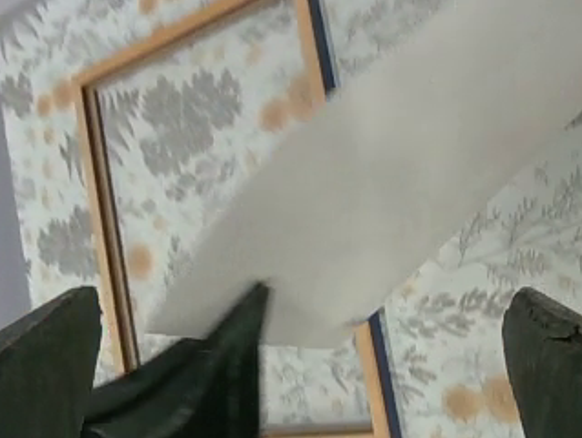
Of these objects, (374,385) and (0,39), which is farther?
(0,39)

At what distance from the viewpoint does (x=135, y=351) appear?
804mm

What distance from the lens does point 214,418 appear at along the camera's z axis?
31.2 cm

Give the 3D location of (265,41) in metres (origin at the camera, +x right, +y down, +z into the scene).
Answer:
(-0.024, -0.170, 0.686)

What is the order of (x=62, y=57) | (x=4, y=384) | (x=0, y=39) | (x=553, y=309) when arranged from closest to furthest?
(x=4, y=384) < (x=553, y=309) < (x=62, y=57) < (x=0, y=39)

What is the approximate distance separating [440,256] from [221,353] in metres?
0.300

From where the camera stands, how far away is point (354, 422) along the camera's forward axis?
0.635m

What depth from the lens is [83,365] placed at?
0.141m

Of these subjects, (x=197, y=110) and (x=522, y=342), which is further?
(x=197, y=110)

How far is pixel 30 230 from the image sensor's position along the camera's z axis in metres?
0.921

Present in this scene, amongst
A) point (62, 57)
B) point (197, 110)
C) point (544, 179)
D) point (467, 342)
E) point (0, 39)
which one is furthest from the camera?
point (0, 39)

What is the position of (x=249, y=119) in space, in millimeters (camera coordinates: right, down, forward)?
(-40, -97, 701)

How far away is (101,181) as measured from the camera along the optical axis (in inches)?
32.23

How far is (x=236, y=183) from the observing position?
2.337ft

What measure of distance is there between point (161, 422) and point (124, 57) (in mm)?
576

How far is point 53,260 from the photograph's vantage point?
89.1 centimetres

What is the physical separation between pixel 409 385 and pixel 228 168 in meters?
0.276

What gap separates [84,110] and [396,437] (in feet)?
1.646

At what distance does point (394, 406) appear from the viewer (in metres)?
0.608

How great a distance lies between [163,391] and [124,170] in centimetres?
53.2

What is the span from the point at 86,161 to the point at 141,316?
188 mm

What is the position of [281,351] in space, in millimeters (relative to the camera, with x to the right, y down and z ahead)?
(-8, 126, 682)

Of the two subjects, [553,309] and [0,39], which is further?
[0,39]
